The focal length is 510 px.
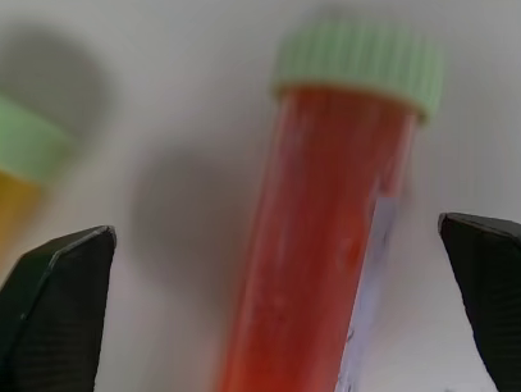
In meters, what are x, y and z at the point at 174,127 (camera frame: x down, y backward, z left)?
(-0.016, -0.117, 0.020)

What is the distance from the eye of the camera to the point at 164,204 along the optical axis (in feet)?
0.38

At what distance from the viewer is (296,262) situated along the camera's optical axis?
9.9 cm

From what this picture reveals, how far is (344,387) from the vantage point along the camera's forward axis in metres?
0.10

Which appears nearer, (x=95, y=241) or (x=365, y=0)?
(x=95, y=241)

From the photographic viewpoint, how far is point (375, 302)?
0.361 feet

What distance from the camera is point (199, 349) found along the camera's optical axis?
0.12 metres

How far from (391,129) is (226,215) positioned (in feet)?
0.14

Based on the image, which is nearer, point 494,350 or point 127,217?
point 494,350

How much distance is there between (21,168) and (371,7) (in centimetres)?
8.5

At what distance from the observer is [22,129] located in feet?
0.33

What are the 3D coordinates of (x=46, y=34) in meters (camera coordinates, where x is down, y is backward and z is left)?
(-0.037, -0.116, 0.049)

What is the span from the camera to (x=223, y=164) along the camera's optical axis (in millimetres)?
117

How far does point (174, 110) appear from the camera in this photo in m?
0.12

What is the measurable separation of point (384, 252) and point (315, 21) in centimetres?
5.5

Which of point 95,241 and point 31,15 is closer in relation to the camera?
point 95,241

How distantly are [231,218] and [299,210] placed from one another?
2.3 centimetres
